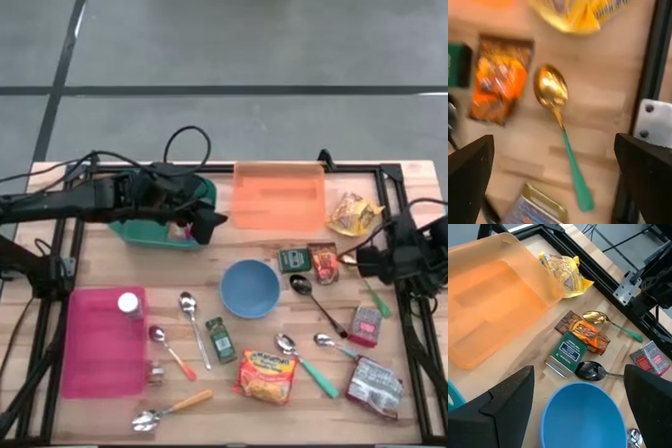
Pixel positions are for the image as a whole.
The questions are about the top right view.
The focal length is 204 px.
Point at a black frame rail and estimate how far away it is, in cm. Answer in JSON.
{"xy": [659, 50], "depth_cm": 24.2}
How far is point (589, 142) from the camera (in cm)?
26.8
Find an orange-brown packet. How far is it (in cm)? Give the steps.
Pixel: (497, 78)
Opposite edges: (475, 76), (525, 84)
Span in pixels = √((525 − 475)² + (84 − 76)²) = 51 px
Physical span ≈ 6.5 cm
Depth = focal length × physical span ÷ span in pixels = 204 × 6.5 ÷ 51 = 26.0 cm
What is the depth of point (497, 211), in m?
0.280
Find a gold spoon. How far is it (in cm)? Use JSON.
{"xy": [553, 93], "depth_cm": 25.8}
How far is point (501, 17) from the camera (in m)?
0.282
